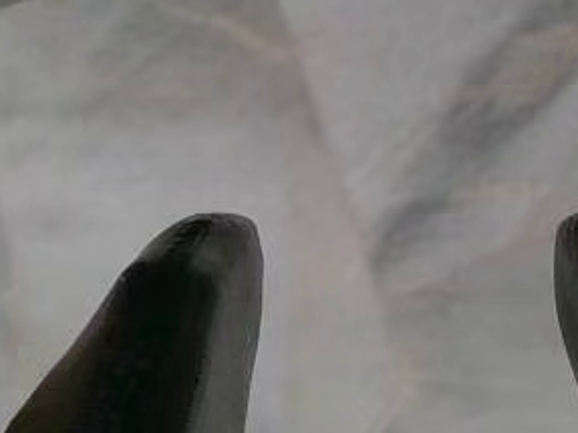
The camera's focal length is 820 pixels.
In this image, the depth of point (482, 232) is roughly 0.681 metres.
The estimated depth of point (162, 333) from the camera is 0.069 metres.
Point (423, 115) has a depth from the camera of 0.714 metres.
